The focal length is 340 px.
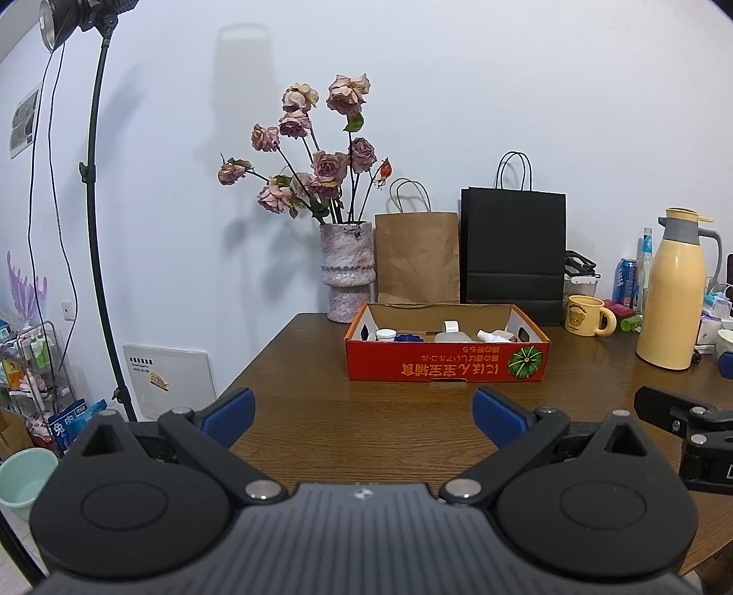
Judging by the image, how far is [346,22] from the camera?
0.73 m

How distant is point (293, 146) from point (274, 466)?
2.610 ft

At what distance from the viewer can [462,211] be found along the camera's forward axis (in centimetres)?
80.7

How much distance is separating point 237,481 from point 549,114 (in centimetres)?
103.1

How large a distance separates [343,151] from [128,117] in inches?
32.43

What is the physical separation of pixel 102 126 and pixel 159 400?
1.09 meters

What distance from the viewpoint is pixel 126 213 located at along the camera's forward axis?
952 millimetres

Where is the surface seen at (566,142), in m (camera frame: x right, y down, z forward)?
(0.559, -0.452, 0.752)

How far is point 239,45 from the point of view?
0.77 metres

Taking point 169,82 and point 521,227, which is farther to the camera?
point 169,82

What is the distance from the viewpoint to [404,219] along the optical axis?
82.3cm

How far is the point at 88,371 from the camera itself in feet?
3.84

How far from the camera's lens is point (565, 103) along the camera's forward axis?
0.72 meters

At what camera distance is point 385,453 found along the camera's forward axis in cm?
37.1

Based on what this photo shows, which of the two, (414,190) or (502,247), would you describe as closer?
(502,247)

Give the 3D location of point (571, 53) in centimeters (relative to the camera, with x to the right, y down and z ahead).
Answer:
(61.3, -74.9, 66.5)

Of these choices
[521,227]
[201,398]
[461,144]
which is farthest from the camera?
[201,398]

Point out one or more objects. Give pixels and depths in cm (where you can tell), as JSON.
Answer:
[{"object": "shallow red cardboard box", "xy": [447, 364], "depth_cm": 51.9}, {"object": "brown paper bag", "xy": [417, 256], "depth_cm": 82.6}, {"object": "white-capped jar", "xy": [386, 334]}, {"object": "black light stand", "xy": [91, 206], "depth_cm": 60.2}, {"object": "black paper bag", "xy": [513, 252], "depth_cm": 74.9}, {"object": "brown wooden table", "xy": [321, 412], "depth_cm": 46.2}]
